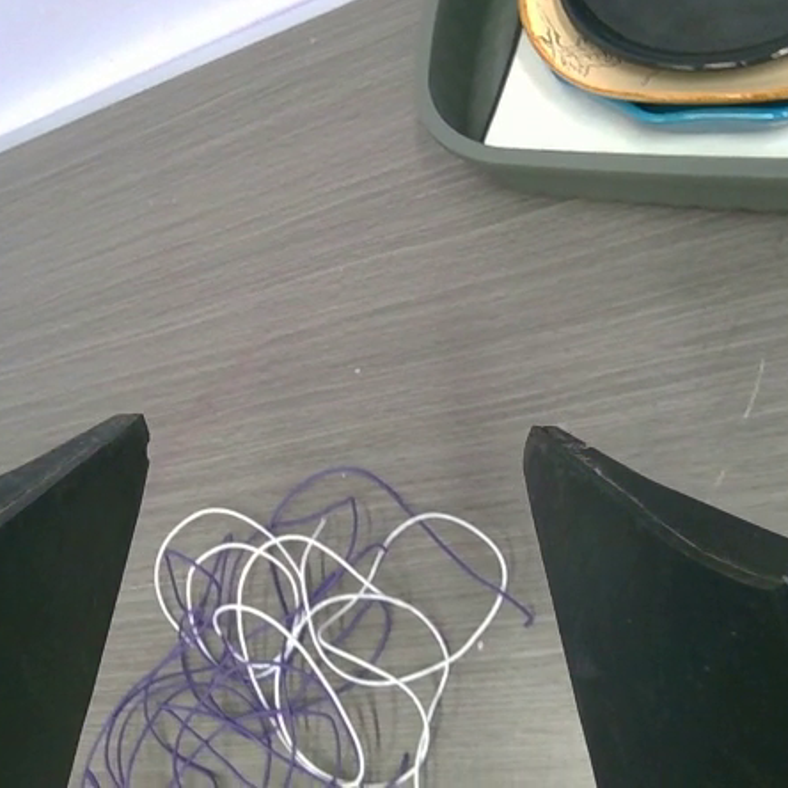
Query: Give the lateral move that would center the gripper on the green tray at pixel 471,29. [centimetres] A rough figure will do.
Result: 7 to the right
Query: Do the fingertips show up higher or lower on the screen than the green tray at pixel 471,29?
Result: lower
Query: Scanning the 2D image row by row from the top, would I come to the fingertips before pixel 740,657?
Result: yes
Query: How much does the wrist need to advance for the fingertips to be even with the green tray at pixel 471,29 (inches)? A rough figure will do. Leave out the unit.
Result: 12
